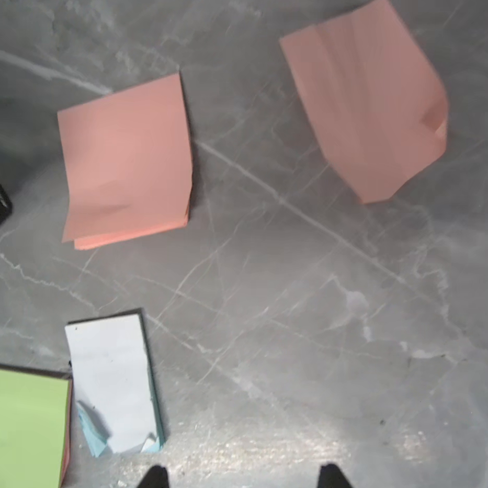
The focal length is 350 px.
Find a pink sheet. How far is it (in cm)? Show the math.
Pixel: (124, 134)
Edges: (115, 93), (131, 238)
Size in pixels = √((131 − 115)² + (238 − 93)²) = 146 px
Physical size ≈ 7.8 cm
Depth = focal length × physical size / size in pixels = 350 × 7.8 / 146 = 18.7 cm
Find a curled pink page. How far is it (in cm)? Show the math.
Pixel: (369, 84)
Edges: (340, 16), (407, 180)
Size in pixels = √((407 − 340)² + (180 − 16)²) = 177 px
Physical size ≈ 8.3 cm
Depth = focal length × physical size / size in pixels = 350 × 8.3 / 177 = 16.4 cm
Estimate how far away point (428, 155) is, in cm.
17.1
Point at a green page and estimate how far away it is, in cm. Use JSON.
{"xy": [20, 404], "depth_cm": 23.0}
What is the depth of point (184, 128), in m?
0.19
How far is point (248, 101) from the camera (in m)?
0.19
